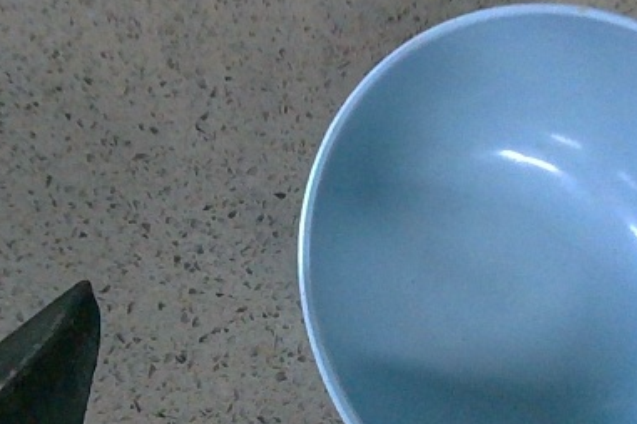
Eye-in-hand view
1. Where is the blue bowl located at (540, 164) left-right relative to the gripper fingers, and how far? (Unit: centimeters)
right 6.5 centimeters
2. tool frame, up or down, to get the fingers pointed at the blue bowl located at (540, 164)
down
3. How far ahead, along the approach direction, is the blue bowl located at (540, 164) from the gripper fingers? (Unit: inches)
4.2 inches
